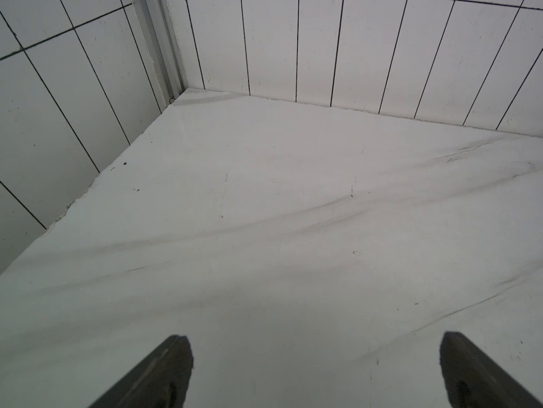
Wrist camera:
distance camera the spot at pixel (195, 195)
Measure in millimeters. Number only.
=> 271
Estimate the real-world distance between the spot at pixel (195, 195) and the spot at pixel (73, 217). Measure in millimeters. Number only.
=> 101
Is the spot at pixel (231, 32) nearer than 170 mm to the camera or not? Reply YES or NO.
=> NO
